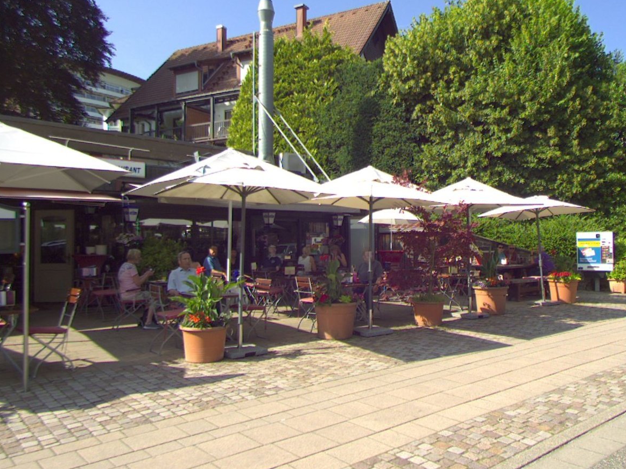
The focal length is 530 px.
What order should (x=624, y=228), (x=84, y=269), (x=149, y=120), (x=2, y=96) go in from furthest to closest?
(x=149, y=120) > (x=2, y=96) > (x=624, y=228) > (x=84, y=269)

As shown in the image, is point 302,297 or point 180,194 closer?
point 180,194

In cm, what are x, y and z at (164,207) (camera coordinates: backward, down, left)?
(-1228, -58, 332)

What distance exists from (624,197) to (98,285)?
14964 mm

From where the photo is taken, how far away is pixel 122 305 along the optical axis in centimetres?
885

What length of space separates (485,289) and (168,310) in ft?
19.6

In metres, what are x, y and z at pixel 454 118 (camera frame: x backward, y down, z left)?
(-17.47, -3.74, -4.72)

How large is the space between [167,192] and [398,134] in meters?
12.6

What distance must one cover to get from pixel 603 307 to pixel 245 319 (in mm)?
7180

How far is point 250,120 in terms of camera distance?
21664 mm

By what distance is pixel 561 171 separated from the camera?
53.3 feet

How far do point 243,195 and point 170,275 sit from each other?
1.60 metres

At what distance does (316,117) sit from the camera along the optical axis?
20420 millimetres

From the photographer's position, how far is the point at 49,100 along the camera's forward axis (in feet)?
117

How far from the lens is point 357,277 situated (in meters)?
8.98

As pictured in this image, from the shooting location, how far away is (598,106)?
1624cm

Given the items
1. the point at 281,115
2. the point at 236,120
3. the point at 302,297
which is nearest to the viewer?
the point at 302,297

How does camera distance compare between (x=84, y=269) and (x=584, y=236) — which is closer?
(x=84, y=269)

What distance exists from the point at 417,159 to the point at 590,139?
5551 mm

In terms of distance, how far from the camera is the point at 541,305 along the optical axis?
1107cm

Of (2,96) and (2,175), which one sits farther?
(2,96)

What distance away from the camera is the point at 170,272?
8.14m

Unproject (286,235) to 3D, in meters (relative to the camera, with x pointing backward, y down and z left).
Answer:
(-18.37, 0.03, 0.90)
